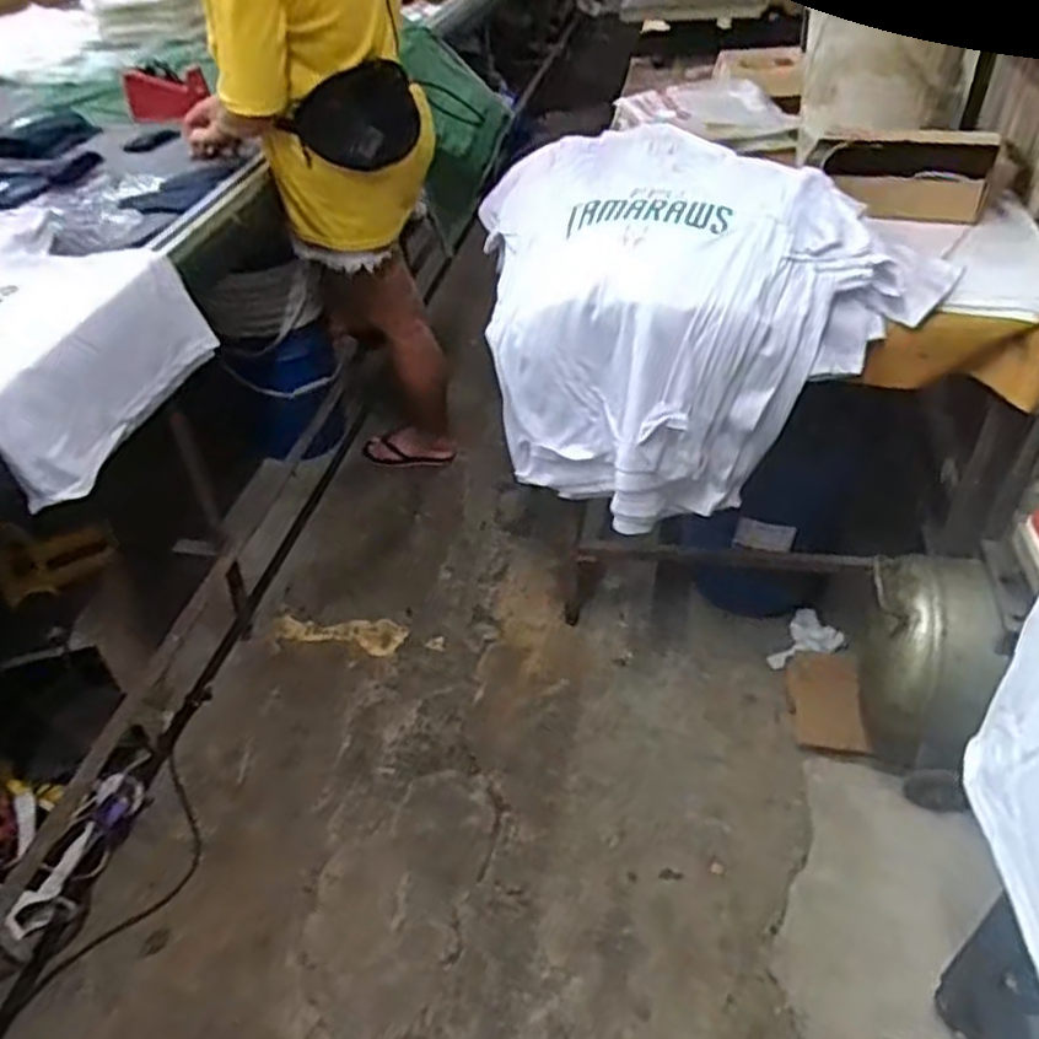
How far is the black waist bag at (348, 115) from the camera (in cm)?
151.7
